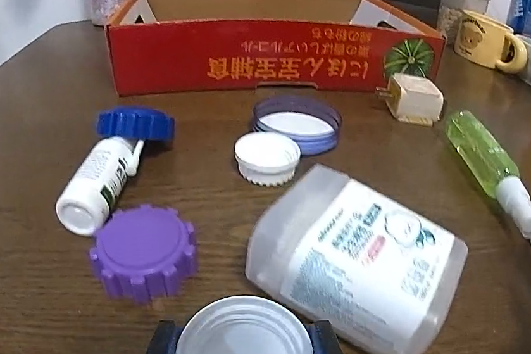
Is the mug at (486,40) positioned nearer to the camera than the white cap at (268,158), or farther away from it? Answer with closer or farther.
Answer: farther
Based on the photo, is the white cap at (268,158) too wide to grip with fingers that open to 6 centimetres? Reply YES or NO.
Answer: NO
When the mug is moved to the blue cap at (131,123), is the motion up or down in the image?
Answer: down
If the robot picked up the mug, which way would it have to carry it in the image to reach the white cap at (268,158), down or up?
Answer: down
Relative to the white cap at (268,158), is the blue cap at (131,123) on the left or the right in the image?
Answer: left
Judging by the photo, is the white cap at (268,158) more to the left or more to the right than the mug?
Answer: left
